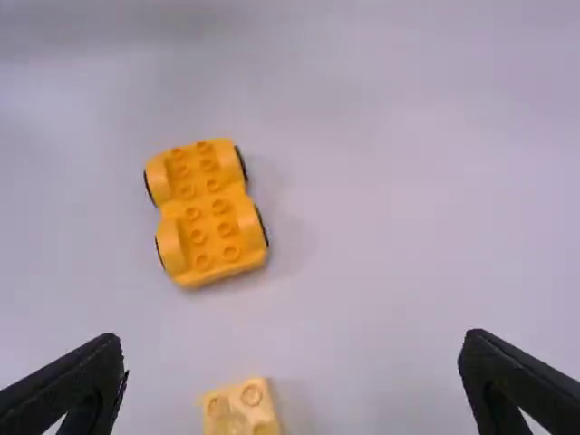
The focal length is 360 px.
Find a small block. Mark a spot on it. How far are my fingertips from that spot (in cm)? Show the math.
Where the fingertips would meet: at (293, 351), depth ≈ 9.5 cm
Small block: at (241, 407), depth ≈ 15.9 cm
Forward = object depth - fingertip depth = 15.9 - 9.5 = 6.4 cm
Right of the fingertips ≈ -2.3 cm
Down from the fingertips ≈ 4.9 cm
Straight-line distance = sqrt(forward^2 + right^2 + down^2) = sqrt(6.4^2 + (-2.3)^2 + 4.9^2) = 8.4 cm
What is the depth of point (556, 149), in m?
0.257
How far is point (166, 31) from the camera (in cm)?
33.1
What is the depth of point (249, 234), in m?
0.192
